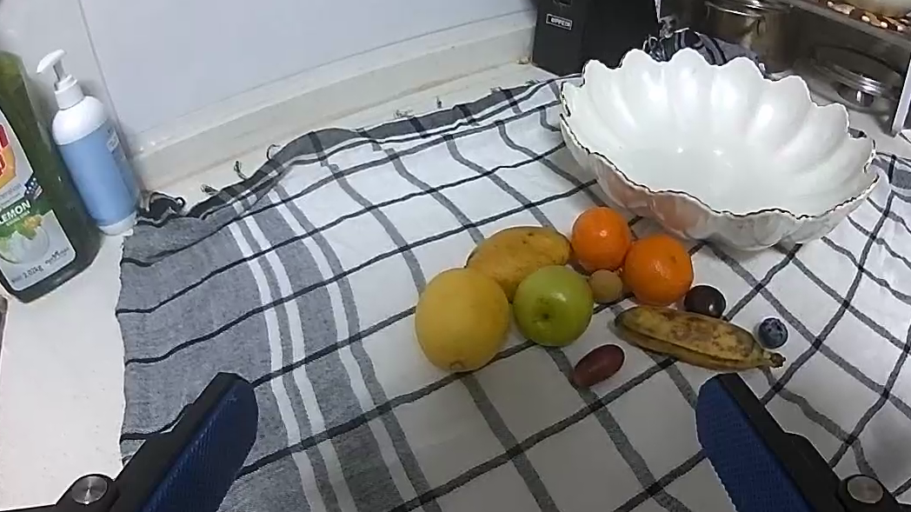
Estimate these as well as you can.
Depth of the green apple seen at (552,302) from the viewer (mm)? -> Around 304 mm.
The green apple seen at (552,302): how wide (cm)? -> I'd say 4.7 cm.
